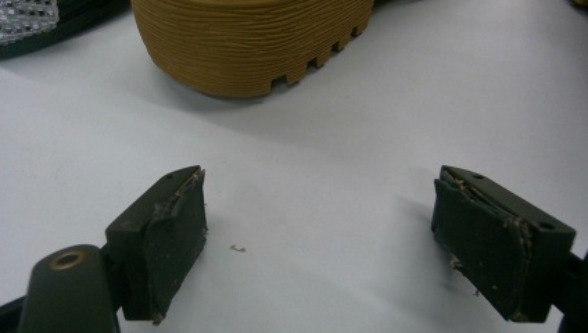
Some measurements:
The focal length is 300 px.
Input: Given point x=431, y=88 and the tan boot at x=250, y=42, return the one farther from the camera.
[a] the tan boot at x=250, y=42
[b] point x=431, y=88
Output: b
Input: Report the depth value at point x=329, y=280.
[a] 173 mm
[b] 27 mm
[c] 50 mm
[d] 93 mm
Output: d
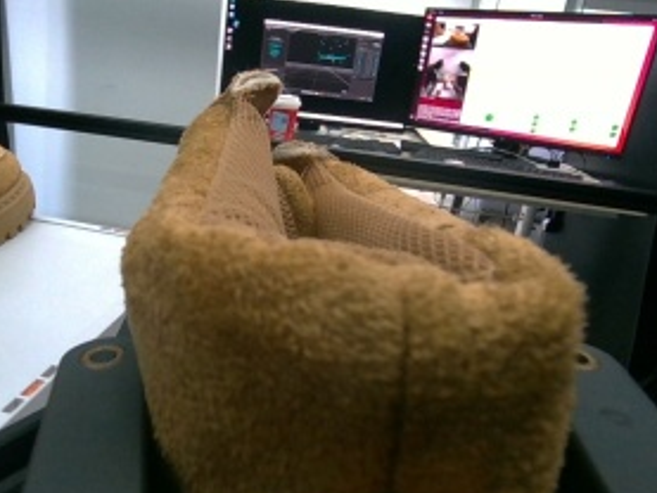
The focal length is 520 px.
Input: Given point x=100, y=197 and the boot at x=352, y=347, return the one farther from the camera.
[a] point x=100, y=197
[b] the boot at x=352, y=347
Output: a
Input: Report the depth value at point x=620, y=399.
[a] 224 mm
[b] 379 mm
[c] 133 mm
[d] 79 mm
Output: d
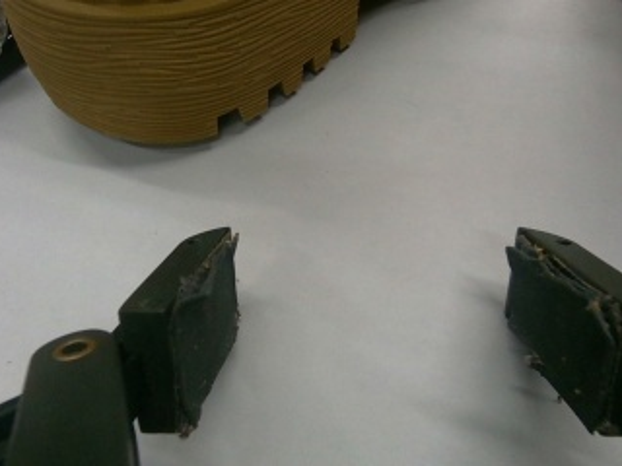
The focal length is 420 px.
Input: Given point x=24, y=115 and point x=302, y=235, return the one farther from the camera.
[a] point x=24, y=115
[b] point x=302, y=235
Output: a
Input: Report the depth value at point x=479, y=129.
[a] 222 mm
[b] 87 mm
[c] 55 mm
[d] 139 mm
Output: d
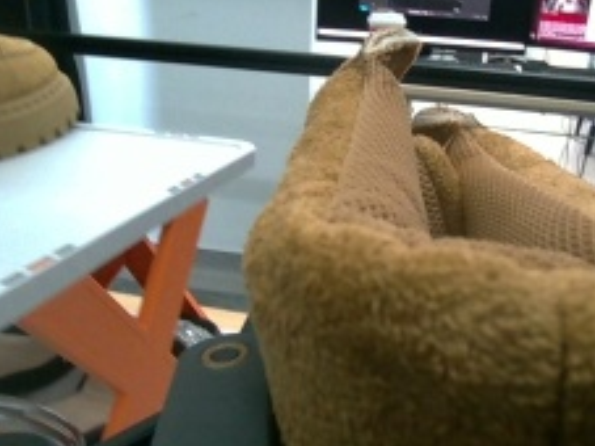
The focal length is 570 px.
Input: Given point x=169, y=363 and the held boot at x=501, y=355, return the one farther from the camera.
[a] point x=169, y=363
[b] the held boot at x=501, y=355
Output: a
Input: Report the depth value at point x=187, y=413.
[a] 38 mm
[b] 155 mm
[c] 77 mm
Output: c
